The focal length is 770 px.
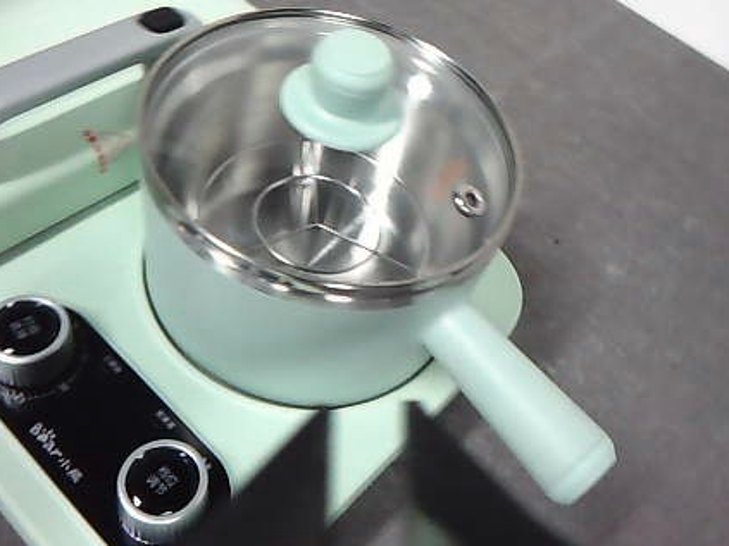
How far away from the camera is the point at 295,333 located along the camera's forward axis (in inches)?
11.51

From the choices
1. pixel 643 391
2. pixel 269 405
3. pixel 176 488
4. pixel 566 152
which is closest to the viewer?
pixel 176 488

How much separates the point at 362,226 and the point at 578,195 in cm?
27.0

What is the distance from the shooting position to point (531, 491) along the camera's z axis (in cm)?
40.3

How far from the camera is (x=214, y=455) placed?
321 millimetres

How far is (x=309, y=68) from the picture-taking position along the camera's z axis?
0.303 metres

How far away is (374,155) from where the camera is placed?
32.9 cm

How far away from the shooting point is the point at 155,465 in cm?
29.4

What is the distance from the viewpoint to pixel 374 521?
1.239 ft

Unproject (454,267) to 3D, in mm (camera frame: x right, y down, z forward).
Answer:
(34, -2, 292)

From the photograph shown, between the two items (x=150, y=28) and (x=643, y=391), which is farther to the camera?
(x=643, y=391)

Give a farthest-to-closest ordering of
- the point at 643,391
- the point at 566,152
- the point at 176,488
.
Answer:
1. the point at 566,152
2. the point at 643,391
3. the point at 176,488

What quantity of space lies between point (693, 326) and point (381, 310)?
287 mm

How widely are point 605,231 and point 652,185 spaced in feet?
0.227

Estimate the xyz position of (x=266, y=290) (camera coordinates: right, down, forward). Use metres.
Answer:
(-0.035, 0.006, 0.277)

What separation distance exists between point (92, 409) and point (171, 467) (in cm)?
4.9

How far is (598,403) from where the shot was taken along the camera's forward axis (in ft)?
1.451

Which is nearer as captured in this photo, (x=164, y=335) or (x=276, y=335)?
(x=276, y=335)

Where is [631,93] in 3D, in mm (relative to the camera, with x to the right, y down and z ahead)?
(215, -145, 622)

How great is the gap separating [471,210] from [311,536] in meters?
0.230

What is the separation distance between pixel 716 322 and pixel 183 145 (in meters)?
0.354

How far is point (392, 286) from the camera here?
28.0 centimetres

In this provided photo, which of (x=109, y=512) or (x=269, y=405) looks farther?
(x=269, y=405)
